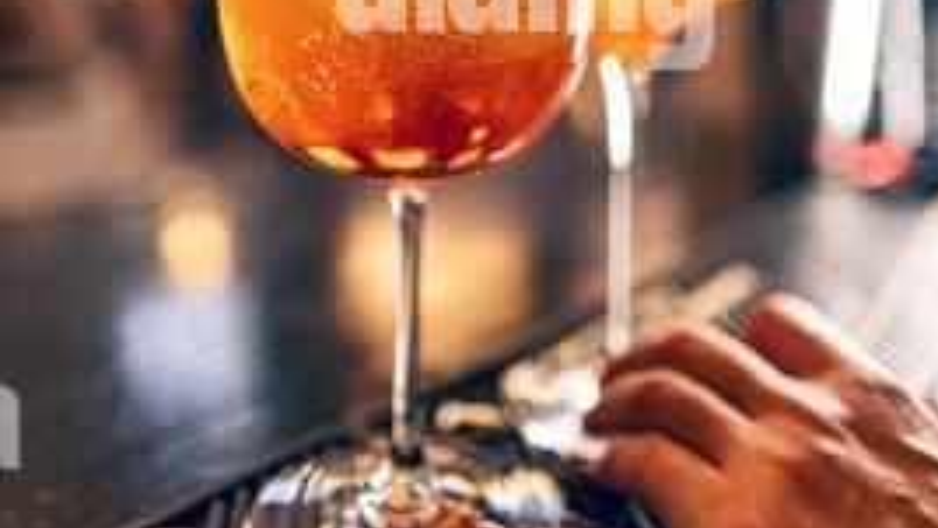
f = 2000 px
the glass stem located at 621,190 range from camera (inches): 22.5
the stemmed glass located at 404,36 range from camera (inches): 16.4
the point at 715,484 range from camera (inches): 16.1
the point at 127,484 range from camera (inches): 17.3
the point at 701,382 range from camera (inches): 17.5
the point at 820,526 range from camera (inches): 15.5
